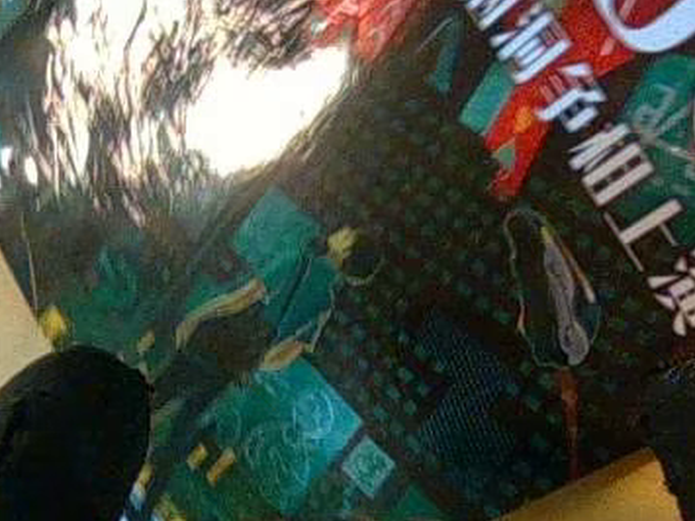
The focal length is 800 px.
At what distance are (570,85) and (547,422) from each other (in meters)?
0.047

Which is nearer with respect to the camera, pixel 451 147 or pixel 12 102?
pixel 451 147

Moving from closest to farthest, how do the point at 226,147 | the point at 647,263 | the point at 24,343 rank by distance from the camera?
the point at 647,263 → the point at 226,147 → the point at 24,343

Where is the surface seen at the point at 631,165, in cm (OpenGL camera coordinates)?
(3.7, 1.2, -10.4)

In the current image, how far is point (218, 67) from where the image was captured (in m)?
0.136

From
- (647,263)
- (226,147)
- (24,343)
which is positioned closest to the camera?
(647,263)

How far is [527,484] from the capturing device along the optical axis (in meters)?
0.118

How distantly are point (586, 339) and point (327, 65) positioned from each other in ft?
0.187

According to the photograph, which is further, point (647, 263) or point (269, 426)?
point (269, 426)

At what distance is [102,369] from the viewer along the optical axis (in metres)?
0.094

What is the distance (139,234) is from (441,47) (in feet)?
0.225

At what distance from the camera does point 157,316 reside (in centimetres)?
15.1

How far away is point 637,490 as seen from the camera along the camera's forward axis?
114 millimetres

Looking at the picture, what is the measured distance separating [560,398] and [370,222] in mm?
39

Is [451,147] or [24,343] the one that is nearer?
[451,147]

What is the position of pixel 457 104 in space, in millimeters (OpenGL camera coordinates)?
(16, 22, -115)

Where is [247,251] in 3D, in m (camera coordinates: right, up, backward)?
(-0.017, 0.001, -0.137)

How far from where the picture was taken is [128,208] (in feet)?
0.498

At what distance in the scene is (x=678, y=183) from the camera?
0.101 meters

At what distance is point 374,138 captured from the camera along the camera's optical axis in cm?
12.2

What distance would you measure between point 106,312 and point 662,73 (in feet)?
0.362

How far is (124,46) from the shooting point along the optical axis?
0.483ft
